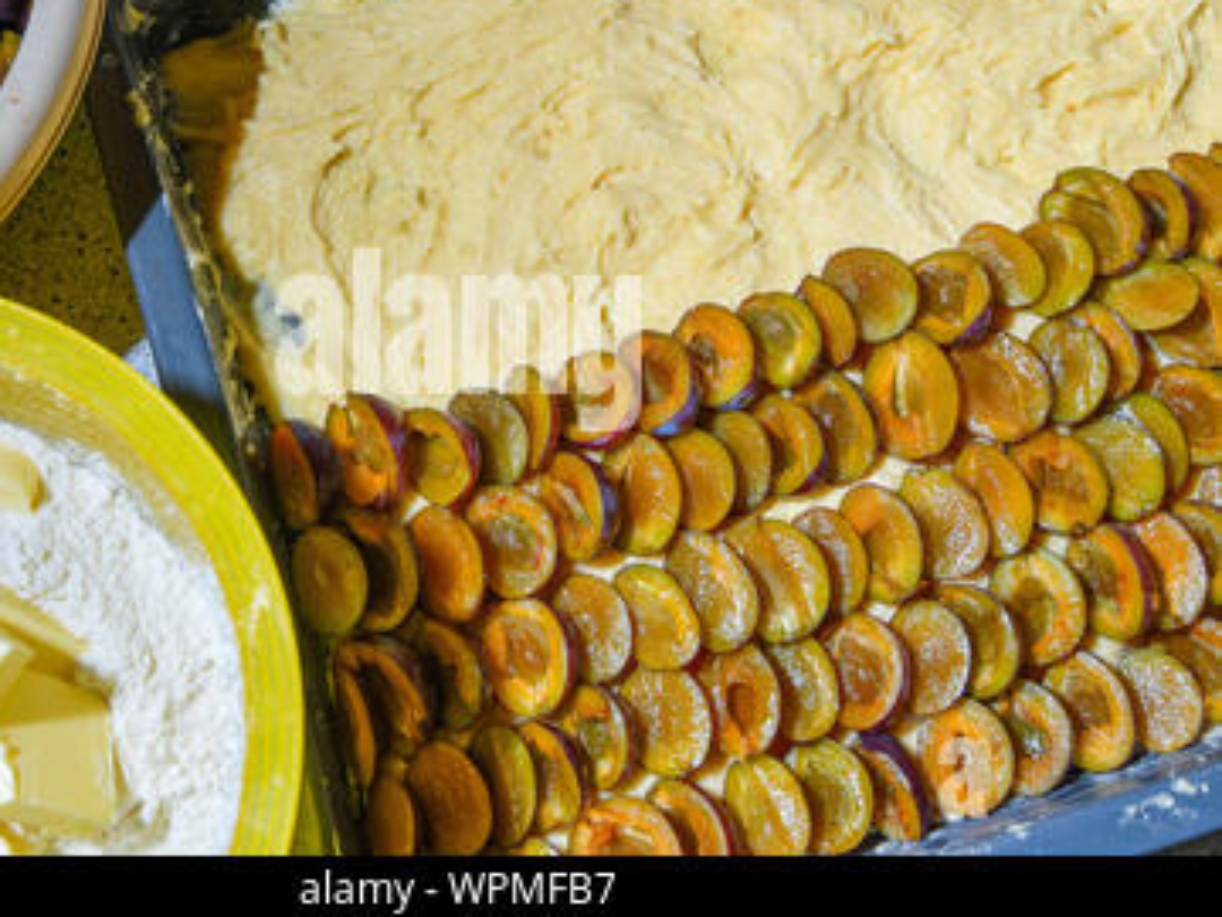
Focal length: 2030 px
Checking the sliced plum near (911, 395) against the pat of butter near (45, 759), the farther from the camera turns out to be the sliced plum.
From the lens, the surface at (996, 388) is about 62.2 centimeters away.
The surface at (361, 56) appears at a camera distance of 65.6 centimeters.
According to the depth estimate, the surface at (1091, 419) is 63.3 centimeters from the camera.
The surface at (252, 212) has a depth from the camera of 63.7 centimeters.
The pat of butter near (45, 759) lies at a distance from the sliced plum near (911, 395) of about 27.9 centimeters.
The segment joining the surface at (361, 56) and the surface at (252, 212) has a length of 6.5 centimeters.
